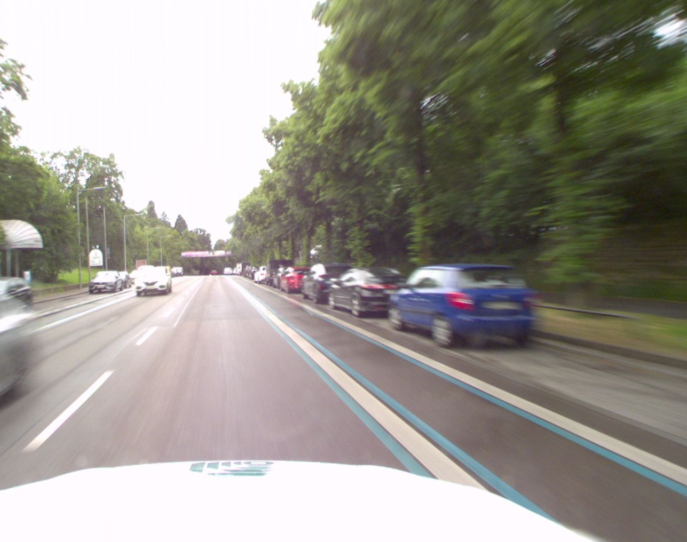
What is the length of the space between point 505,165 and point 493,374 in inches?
712

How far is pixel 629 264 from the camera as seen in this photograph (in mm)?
18356

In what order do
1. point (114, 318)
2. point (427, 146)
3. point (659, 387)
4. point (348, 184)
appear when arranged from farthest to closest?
point (348, 184)
point (427, 146)
point (114, 318)
point (659, 387)

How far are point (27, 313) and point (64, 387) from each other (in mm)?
1094

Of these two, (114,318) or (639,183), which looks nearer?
(114,318)

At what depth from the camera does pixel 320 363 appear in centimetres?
814

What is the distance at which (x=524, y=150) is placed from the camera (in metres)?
21.4

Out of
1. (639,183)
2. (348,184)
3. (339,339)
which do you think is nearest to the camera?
(339,339)

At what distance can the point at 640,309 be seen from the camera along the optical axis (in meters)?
12.6

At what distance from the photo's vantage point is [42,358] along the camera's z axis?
637 centimetres

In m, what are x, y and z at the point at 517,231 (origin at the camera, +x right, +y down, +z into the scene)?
(7.49, -1.76, 25.91)

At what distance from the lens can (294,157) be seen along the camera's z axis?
24.6 meters

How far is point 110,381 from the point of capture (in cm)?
651

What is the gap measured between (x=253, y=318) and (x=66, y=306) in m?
11.5

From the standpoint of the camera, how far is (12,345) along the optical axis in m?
5.43

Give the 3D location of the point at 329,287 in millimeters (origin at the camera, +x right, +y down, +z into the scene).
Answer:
(-707, 636, 20043)

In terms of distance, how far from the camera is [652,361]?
27.7ft

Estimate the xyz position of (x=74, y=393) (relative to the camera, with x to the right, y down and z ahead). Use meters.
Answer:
(-3.31, 1.51, 5.85)

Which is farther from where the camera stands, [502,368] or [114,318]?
[114,318]

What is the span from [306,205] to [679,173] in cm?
2023

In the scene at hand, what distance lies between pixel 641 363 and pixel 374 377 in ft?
12.6

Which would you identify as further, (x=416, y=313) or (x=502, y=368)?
(x=416, y=313)

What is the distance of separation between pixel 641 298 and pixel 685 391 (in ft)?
32.2
